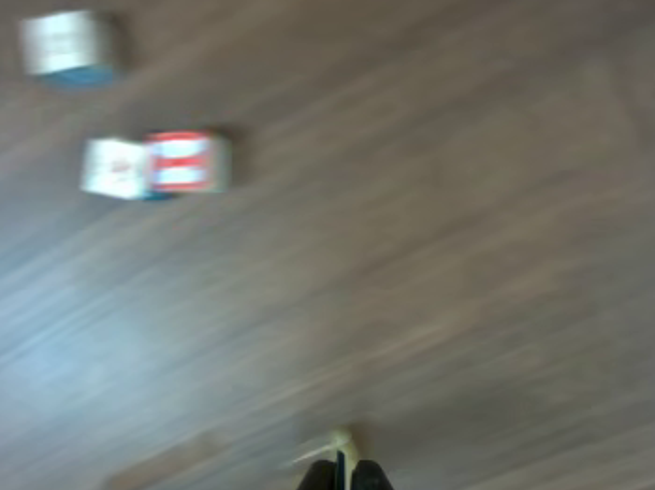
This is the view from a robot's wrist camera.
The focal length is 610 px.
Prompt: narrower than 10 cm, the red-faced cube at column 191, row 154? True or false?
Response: True

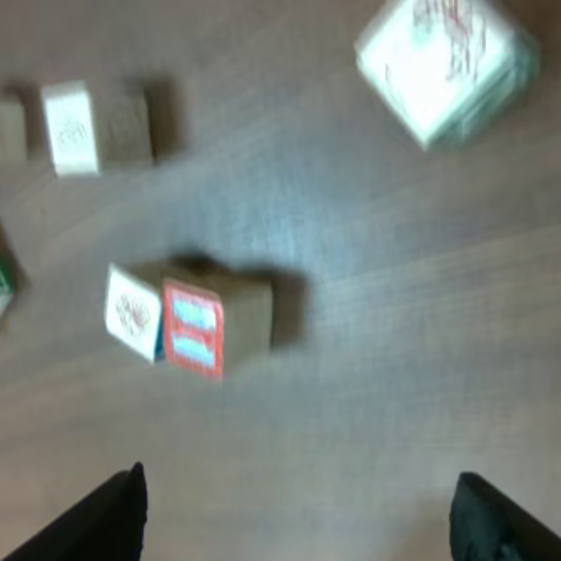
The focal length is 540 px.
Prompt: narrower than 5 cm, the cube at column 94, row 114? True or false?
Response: True

